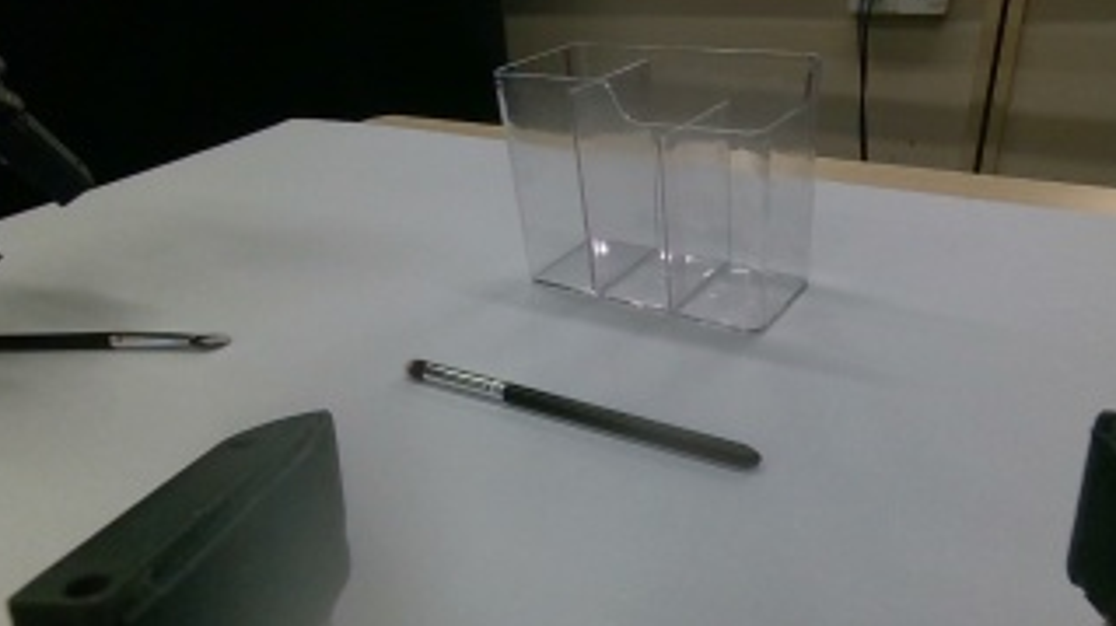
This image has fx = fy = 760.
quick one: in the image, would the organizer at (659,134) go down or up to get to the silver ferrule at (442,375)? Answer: Down.
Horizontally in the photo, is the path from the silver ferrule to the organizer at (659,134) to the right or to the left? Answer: Right.
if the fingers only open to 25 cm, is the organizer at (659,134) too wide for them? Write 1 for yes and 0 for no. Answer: 0
